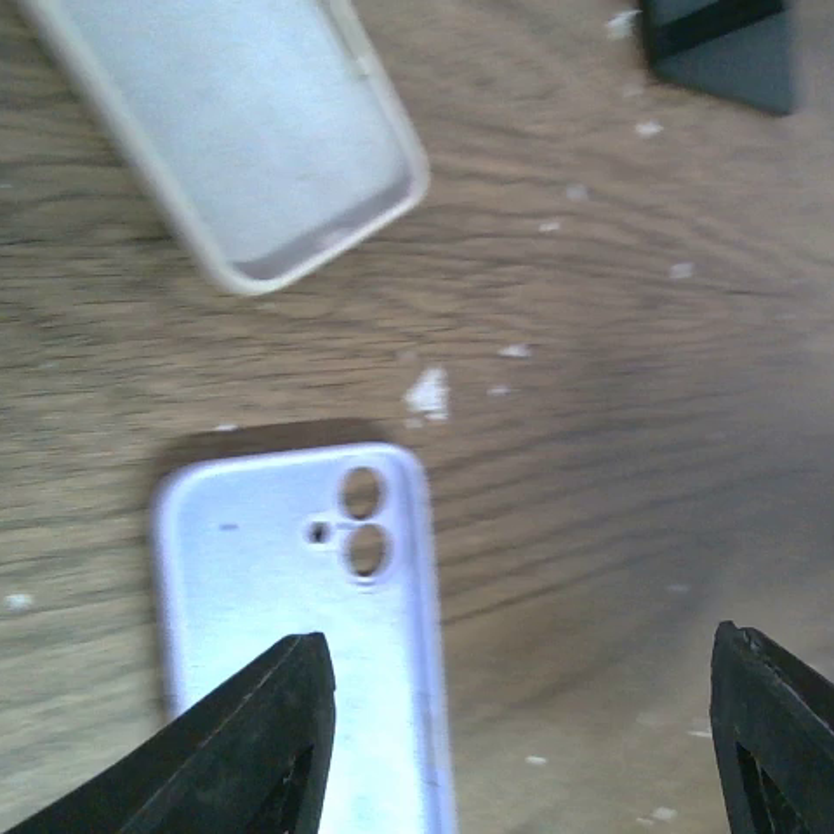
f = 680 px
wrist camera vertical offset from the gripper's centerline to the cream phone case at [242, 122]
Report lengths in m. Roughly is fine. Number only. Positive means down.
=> -0.07
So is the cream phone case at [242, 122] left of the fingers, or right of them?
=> left
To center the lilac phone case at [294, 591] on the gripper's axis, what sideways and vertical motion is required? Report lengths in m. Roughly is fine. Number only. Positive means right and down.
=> -0.06, 0.05
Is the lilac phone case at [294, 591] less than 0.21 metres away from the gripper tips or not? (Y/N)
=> Y
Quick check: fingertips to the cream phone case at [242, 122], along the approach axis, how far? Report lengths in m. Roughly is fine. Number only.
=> 0.13
